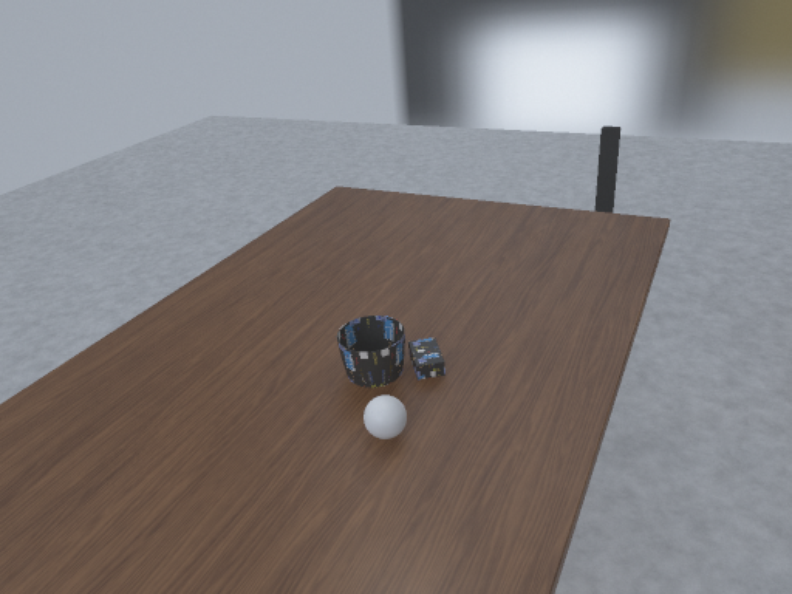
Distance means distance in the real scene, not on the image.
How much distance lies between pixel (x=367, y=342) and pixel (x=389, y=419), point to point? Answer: 25.6 cm
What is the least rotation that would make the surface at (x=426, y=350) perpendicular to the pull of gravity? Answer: 0°
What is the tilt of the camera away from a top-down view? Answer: 61°
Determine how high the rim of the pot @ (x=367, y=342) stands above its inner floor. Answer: 7.7 cm
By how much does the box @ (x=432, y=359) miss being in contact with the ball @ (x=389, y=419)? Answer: 11.1 cm
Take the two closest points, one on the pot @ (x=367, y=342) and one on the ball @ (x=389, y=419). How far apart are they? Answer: 8.3 cm
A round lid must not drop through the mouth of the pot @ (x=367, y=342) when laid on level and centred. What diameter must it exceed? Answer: 11.6 cm
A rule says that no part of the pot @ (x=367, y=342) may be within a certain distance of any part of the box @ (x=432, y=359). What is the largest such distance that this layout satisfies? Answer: 1.4 cm
